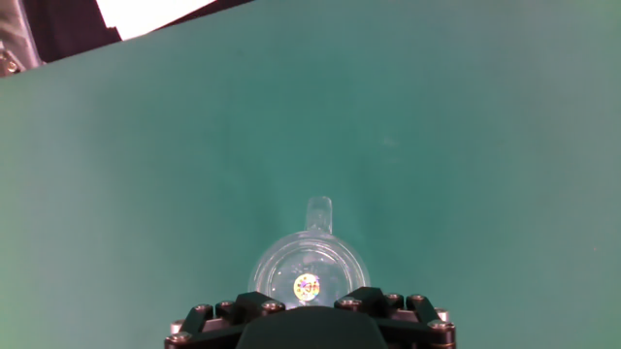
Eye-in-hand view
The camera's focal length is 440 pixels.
(1) Along the viewing direction, how far away is pixel x=566, y=204 in mm? Tell me briefly.
Solution: Roughly 402 mm.
(2) In this picture, how far from the camera is pixel x=388, y=83 in mm? Tell me briefly.
Solution: Depth: 396 mm.
(3) How far off is pixel x=163, y=200 from whoever took this picture in mm? Answer in a sentence.
Solution: It's 409 mm away.
